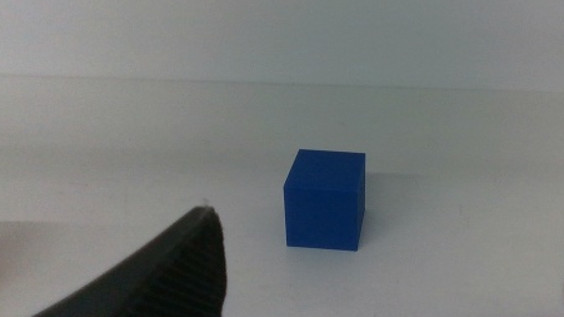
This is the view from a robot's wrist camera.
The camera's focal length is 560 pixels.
how much left or right till im lined up with the blue cube
Give it in millimeters.
34 left
Along the gripper's pointing direction, would the blue cube lie beyond a 99mm advance? Reply YES or NO.
YES
